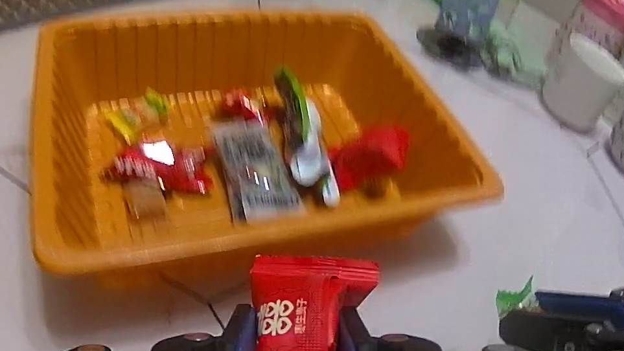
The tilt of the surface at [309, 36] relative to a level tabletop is 74°.
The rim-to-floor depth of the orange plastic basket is 65 millimeters.
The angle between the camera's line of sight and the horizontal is 45°.
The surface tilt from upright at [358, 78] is 14°.
